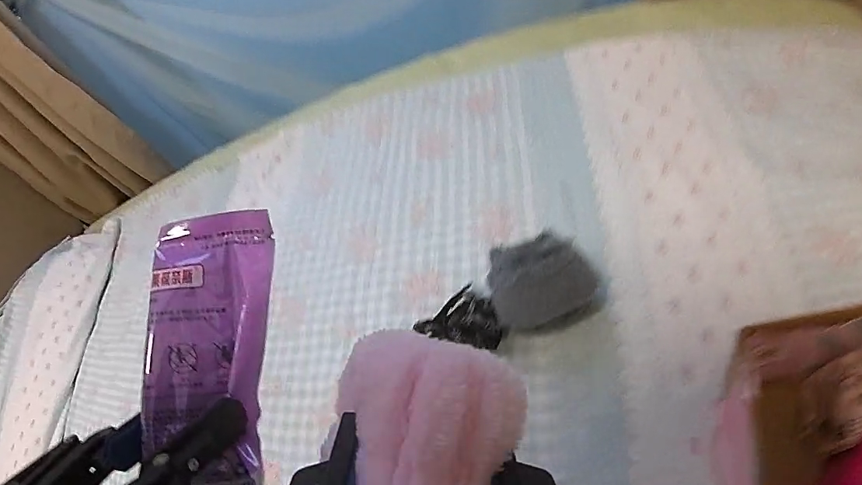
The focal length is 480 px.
Width of the grey sock at (543, 280) please.
a) 8.5 centimetres
b) 3.9 centimetres
a) 8.5 centimetres
At what distance from the camera does the grey sock at (543, 280) appear?
a) 36.8 centimetres
b) 8.1 centimetres
c) 17.3 centimetres
d) 3.8 centimetres
a) 36.8 centimetres
